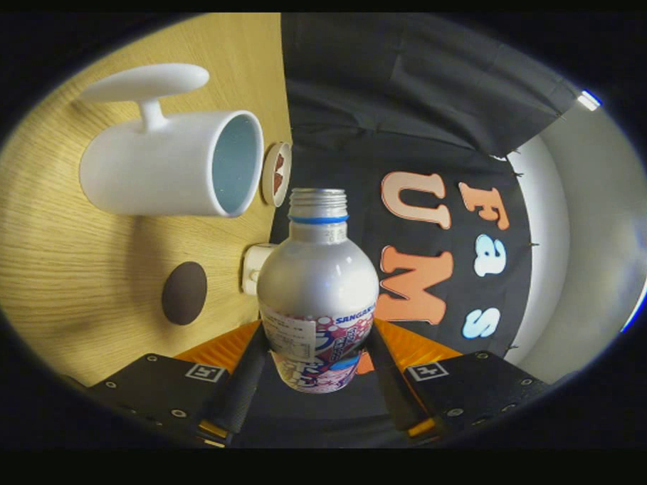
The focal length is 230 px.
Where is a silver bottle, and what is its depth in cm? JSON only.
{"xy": [319, 275], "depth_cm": 10.0}
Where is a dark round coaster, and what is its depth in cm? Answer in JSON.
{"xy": [186, 283], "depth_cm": 25.7}
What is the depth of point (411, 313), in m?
0.778
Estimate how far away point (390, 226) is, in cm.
82.5
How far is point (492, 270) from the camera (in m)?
0.781
